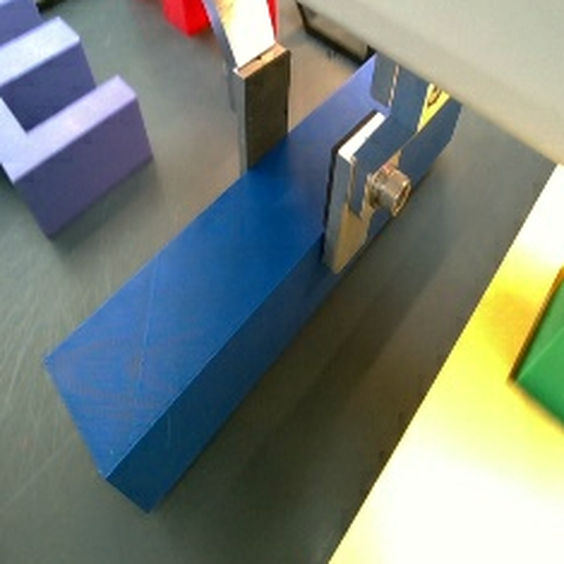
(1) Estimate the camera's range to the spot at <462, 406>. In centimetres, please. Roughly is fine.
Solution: 9 centimetres
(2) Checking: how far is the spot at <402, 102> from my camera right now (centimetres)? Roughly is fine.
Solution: 12 centimetres
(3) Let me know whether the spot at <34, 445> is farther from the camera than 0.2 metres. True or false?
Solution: False
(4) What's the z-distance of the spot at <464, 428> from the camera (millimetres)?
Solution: 91 millimetres
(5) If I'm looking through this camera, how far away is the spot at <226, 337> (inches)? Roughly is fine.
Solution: 5 inches
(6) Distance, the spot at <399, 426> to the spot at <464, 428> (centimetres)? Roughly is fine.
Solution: 6 centimetres
